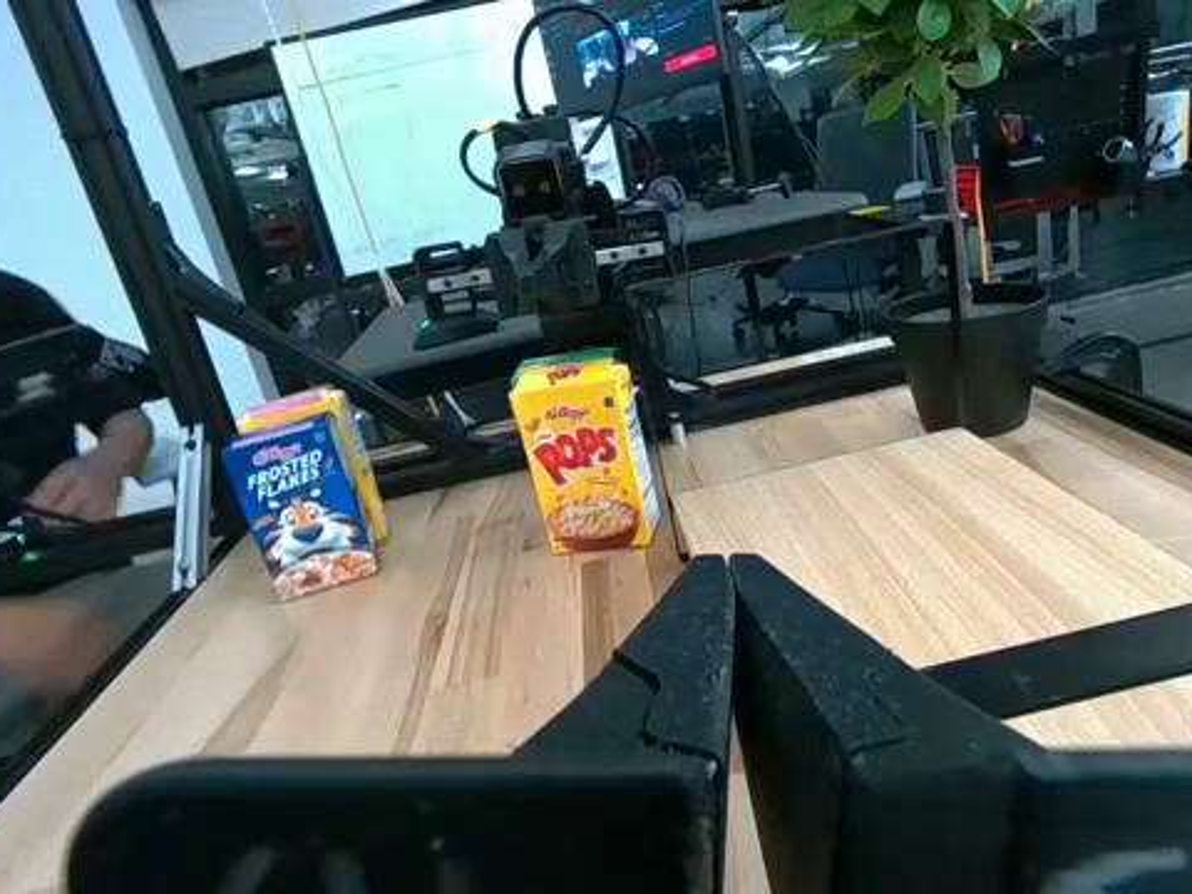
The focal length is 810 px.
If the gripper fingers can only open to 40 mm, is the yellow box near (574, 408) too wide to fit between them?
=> Yes.
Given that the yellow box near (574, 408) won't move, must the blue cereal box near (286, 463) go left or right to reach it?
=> right
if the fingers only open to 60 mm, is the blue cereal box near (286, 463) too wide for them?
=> Yes.
